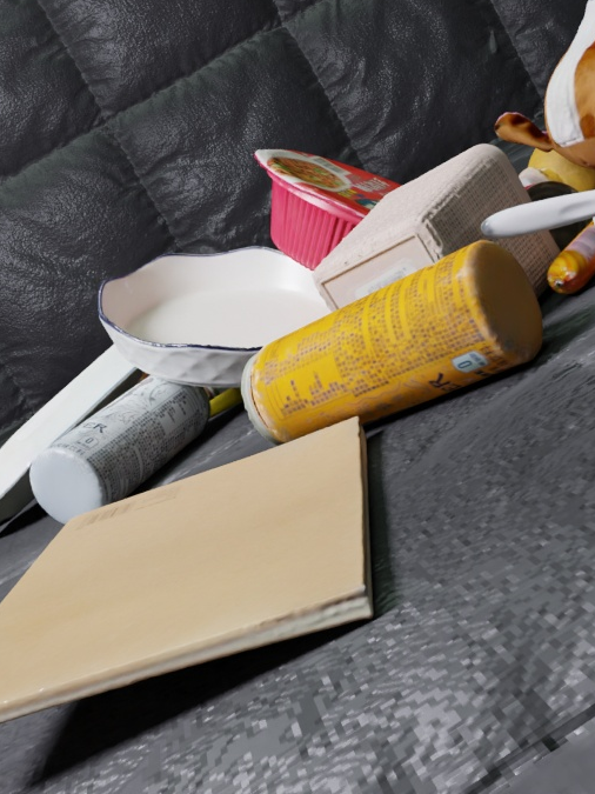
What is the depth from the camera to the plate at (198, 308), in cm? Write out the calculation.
Opposite edges: (106, 329), (328, 308)
True size across the view ≈ 17.1 cm
Size in pixels = sqrt((328 - 106)^2 + (329 - 308)^2) = 223 px
Focal length ≈ 1080 px
Distance from the camera = focal length * true size / size in pixels = 1080 * 17.1 / 223 = 82.8 cm
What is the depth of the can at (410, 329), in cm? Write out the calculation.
Opposite edges: (252, 423), (532, 285)
True size across the view ≈ 14.9 cm
Size in pixels = sqrt((532 - 252)^2 + (423 - 285)^2) = 312 px
Distance from the camera = focal length * true size / size in pixels = 1080 * 14.9 / 312 = 51.6 cm
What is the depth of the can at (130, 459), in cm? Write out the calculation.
Opposite edges: (39, 504), (205, 389)
True size across the view ≈ 14.0 cm
Size in pixels = sqrt((205 - 39)^2 + (504 - 389)^2) = 202 px
Distance from the camera = focal length * true size / size in pixels = 1080 * 14.0 / 202 = 74.9 cm
